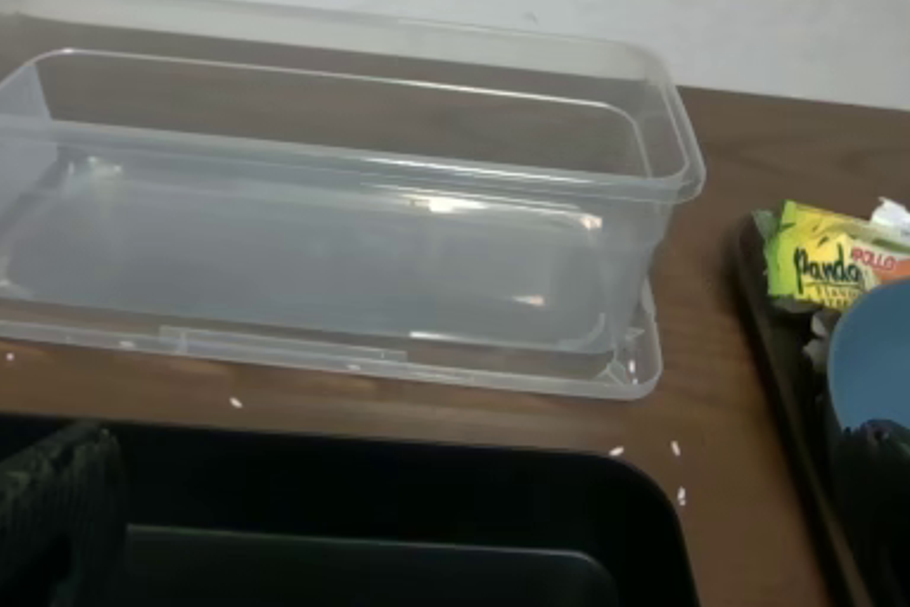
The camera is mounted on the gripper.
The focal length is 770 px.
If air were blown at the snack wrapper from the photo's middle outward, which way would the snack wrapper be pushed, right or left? right
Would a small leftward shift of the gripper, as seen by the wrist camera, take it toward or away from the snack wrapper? away from
